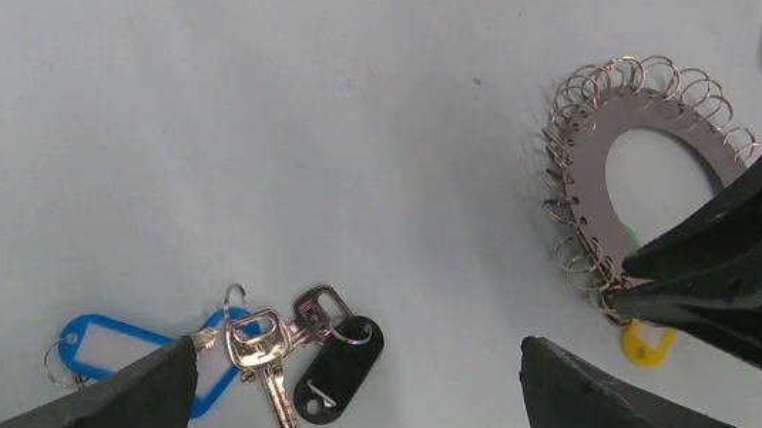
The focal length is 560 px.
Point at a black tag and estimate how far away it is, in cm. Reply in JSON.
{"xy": [331, 381], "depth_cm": 22.4}
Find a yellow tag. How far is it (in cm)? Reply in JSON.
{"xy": [647, 341], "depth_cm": 27.9}
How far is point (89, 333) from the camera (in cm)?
19.8
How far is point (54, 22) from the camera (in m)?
0.228
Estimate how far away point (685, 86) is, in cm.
33.8
